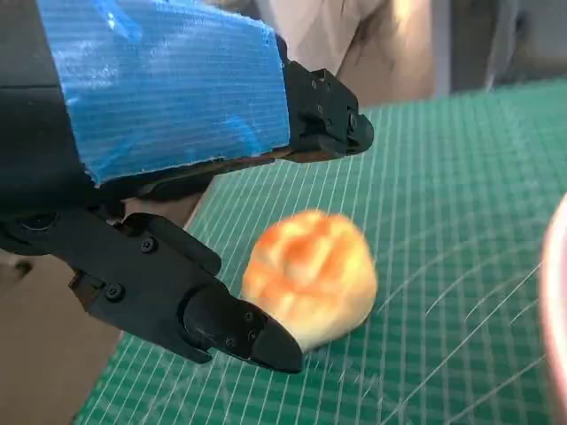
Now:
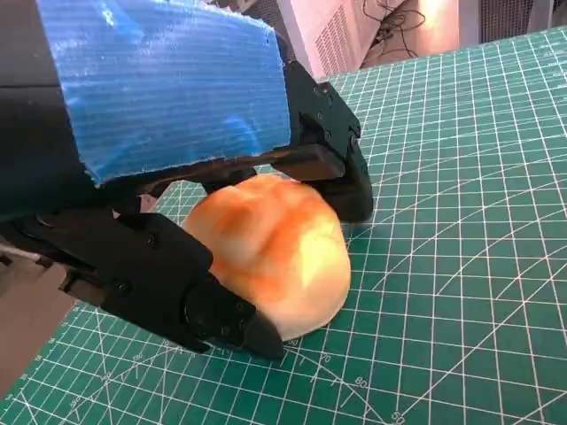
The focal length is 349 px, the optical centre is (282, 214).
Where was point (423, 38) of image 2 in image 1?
[397, 47]
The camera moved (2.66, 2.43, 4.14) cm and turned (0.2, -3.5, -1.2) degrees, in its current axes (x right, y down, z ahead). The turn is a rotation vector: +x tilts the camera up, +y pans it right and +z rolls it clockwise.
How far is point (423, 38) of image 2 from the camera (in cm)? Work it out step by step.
Same point in image 1: (397, 47)
Lens distortion: small
With the camera's turn undone = (397, 47) rotated by (-0.2, 3.5, 1.2) degrees = (425, 47)
Parallax in y = 47 - 38 = 9 px, too small to triangulate
Estimated depth ≈ 195.5 cm
